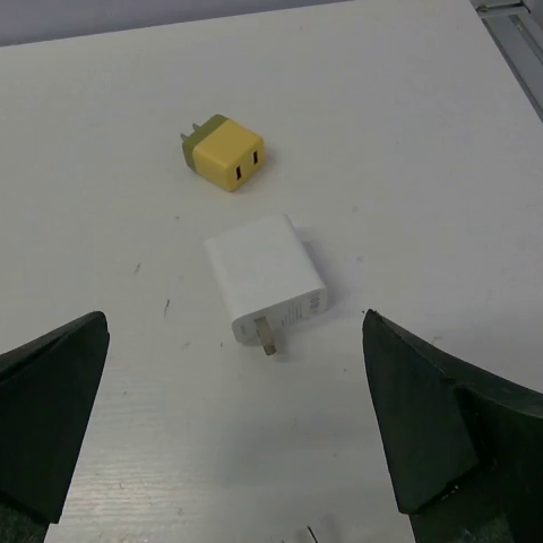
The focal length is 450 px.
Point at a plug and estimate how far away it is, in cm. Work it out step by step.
Location: (222, 149)
Endpoints: (192, 132), (255, 171)
Size in pixels = √((255 - 192)² + (171 - 132)²) = 74 px
Real size ≈ 5.2 cm
Distance from the camera = focal length · real size / size in pixels = 450 · 5.2 / 74 = 31.6 cm
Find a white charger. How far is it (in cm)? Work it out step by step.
Location: (269, 282)
Endpoints: (250, 224), (285, 326)
Size in pixels = √((285 - 250)² + (326 - 224)²) = 108 px
Real size ≈ 6.1 cm
Distance from the camera = focal length · real size / size in pixels = 450 · 6.1 / 108 = 25.4 cm
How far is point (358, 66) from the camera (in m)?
0.38
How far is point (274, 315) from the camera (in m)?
0.24
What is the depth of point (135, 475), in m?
0.22
